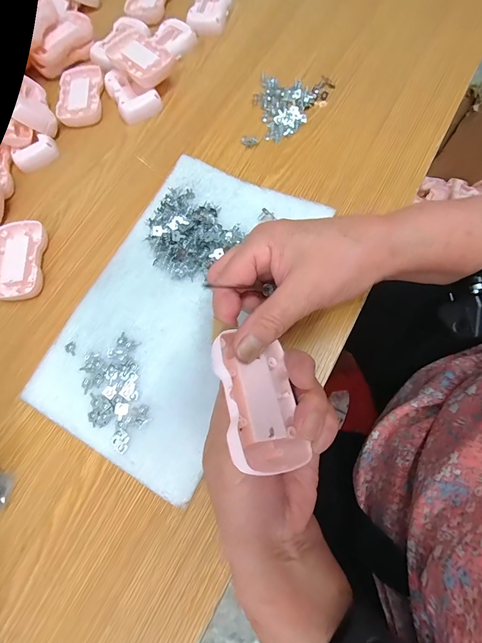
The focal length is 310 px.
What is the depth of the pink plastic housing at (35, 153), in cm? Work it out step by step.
Edges: (16, 167), (54, 141)
Physical span ≈ 5.7 cm
Span in pixels = sqrt((54 - 16)^2 + (167 - 141)^2) = 46 px
Distance = focal length * physical span / span in pixels = 310 * 5.7 / 46 = 38.4 cm
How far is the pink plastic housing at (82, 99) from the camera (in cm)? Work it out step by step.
Edges: (80, 64), (80, 127)
Physical span ≈ 8.3 cm
Span in pixels = 127 - 64 = 63 px
Distance = focal length * physical span / span in pixels = 310 * 8.3 / 63 = 40.8 cm
